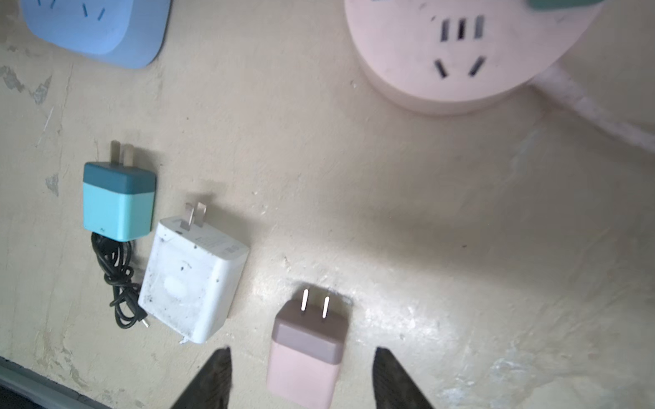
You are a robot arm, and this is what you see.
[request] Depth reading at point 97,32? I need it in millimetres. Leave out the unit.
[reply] 162
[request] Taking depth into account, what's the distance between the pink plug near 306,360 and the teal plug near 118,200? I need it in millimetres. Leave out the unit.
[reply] 153
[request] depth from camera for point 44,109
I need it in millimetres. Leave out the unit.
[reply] 216
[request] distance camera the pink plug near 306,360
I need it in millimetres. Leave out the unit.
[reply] 157
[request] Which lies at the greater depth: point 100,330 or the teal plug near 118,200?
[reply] point 100,330
